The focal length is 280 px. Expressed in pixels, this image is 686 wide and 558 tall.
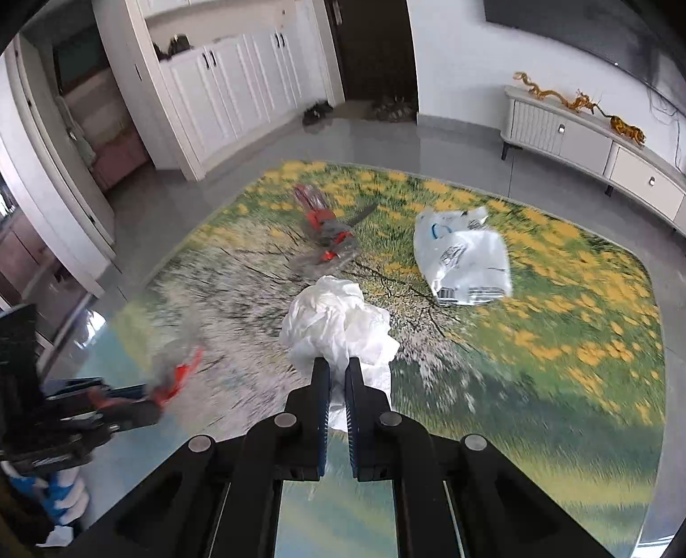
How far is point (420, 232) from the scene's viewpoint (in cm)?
24.2

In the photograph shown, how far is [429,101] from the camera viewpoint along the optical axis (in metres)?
1.52

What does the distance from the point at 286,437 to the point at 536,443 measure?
168mm

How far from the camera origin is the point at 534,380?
154 millimetres

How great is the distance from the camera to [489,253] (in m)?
0.19

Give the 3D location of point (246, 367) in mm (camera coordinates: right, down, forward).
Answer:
(-76, 69, 199)

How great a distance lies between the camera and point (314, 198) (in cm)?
28.2

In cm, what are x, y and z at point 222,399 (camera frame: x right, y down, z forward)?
(-9.3, 9.2, 18.3)

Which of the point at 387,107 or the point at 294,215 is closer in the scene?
the point at 294,215

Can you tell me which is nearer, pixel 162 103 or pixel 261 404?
pixel 261 404

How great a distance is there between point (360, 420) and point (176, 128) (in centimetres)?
194.3

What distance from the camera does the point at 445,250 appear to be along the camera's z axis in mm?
196

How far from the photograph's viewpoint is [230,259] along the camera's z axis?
0.29m

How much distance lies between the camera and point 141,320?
9.88 inches

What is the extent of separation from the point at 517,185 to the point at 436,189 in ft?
3.65

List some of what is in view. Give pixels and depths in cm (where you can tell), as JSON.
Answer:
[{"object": "grey tile floor", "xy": [385, 137], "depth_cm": 159.0}, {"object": "low white TV cabinet", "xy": [582, 141]}, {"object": "crumpled white paper wad", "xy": [335, 320], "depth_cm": 11.6}, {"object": "flower-print carpet", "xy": [541, 334], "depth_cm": 17.5}]

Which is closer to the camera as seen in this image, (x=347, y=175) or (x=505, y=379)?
(x=505, y=379)

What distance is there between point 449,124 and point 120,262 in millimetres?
2241
